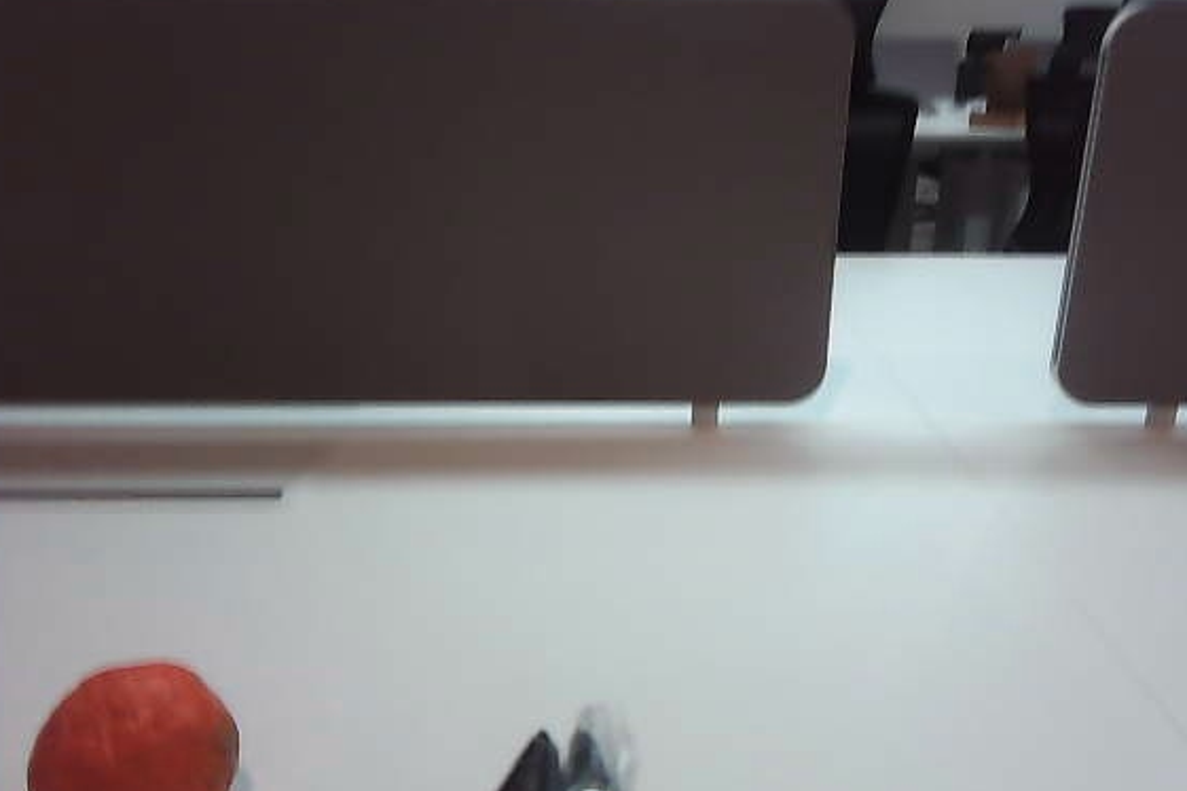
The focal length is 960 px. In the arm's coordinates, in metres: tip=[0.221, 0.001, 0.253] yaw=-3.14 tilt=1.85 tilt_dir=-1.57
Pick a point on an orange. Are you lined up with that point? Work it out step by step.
Orange: pixel (132, 764)
Where the gripper would land if lowered straight down: below the image
Offset right in the image ≈ -0.196 m
Offset up in the image ≈ 0.225 m
Image right, in the arm's axes = (cos(yaw), sin(yaw)) = (cos(-3.14), sin(-3.14)) = (-1.000, -0.002)
Image up, in the arm's axes = (-sin(yaw), cos(yaw)) = (0.002, -1.000)
Move = offset right × image right + offset up × image up = -0.196 × (-1.000, -0.002) + 0.225 × (0.002, -1.000) = (0.196, -0.225) m
New position = tip + move = (0.221, 0.001) + (0.196, -0.225) = (0.417, -0.224) m
Length of the move = √(0.196² + (-0.225)²) = 0.298 m
Lined up (within 0.02 m)? 0.298 ≥ 0.02, so no
